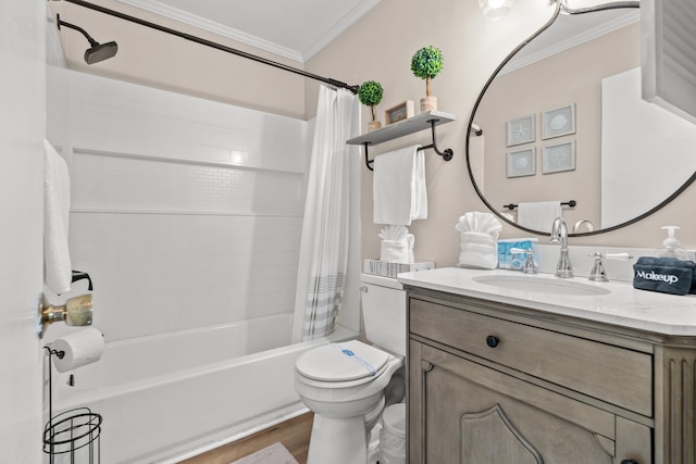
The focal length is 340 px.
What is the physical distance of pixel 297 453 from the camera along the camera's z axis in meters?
1.65

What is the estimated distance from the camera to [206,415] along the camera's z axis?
1.67m

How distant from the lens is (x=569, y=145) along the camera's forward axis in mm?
1257

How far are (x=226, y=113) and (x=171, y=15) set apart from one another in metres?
0.74

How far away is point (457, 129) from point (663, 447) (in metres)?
1.38

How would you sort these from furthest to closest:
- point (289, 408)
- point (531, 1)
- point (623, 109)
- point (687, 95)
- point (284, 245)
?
point (284, 245) → point (289, 408) → point (531, 1) → point (623, 109) → point (687, 95)

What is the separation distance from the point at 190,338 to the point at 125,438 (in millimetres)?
900

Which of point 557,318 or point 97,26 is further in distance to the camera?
point 97,26

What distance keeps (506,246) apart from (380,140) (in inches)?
41.2

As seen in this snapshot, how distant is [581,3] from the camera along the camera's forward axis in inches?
48.5

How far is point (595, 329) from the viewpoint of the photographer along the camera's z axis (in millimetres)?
724

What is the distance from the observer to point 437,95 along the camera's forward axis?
5.82 feet

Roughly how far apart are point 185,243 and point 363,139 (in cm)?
145

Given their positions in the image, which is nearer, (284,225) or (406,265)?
(406,265)

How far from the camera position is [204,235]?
2488mm

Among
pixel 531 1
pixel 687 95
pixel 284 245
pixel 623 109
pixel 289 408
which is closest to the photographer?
pixel 687 95

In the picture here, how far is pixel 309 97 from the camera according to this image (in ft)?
9.83

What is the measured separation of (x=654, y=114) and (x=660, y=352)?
845 millimetres

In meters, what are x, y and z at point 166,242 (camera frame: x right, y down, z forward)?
(-1.25, 0.07, 2.34)

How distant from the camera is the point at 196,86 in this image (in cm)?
252

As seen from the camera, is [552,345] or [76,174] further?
[76,174]

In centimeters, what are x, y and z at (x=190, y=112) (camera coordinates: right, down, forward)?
(-111, -84, 239)

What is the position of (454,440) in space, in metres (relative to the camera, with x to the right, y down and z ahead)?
(0.32, 0.63, 1.02)
